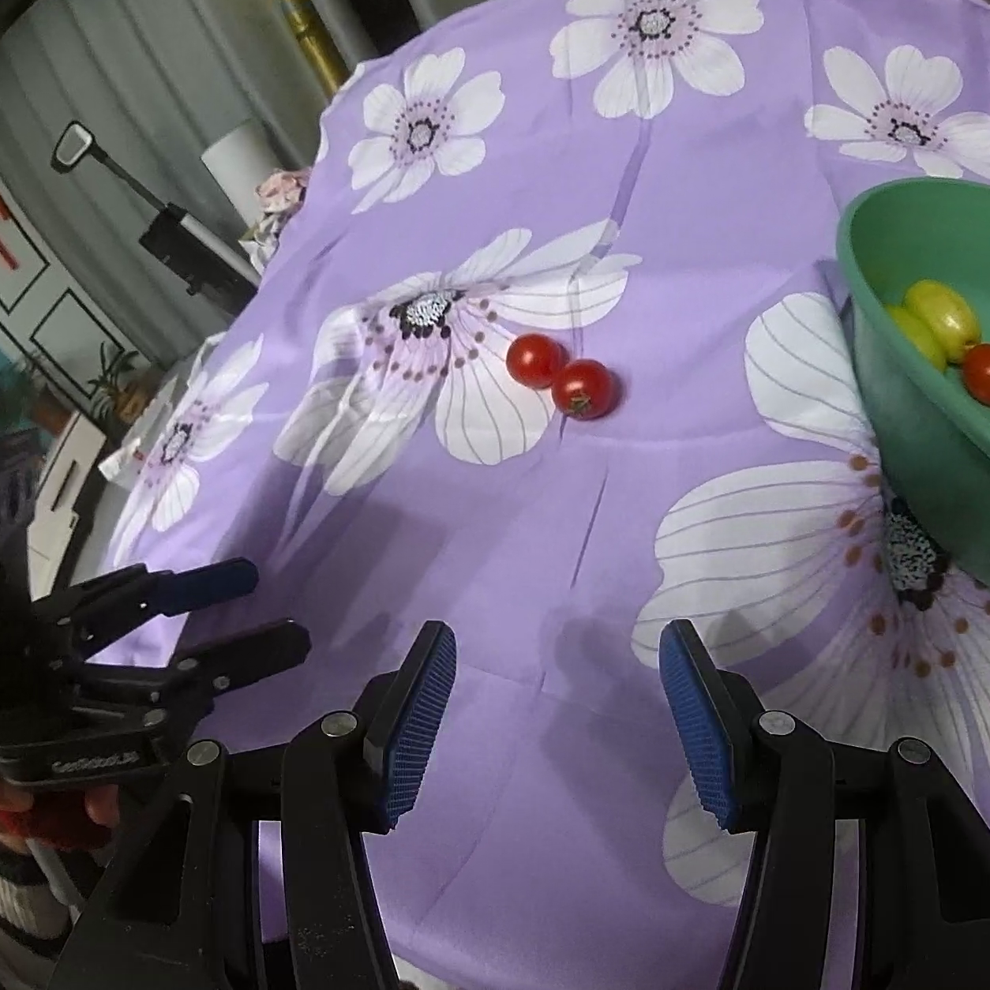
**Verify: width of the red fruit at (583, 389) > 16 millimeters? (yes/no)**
Yes.

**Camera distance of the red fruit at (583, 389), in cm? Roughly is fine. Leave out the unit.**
21

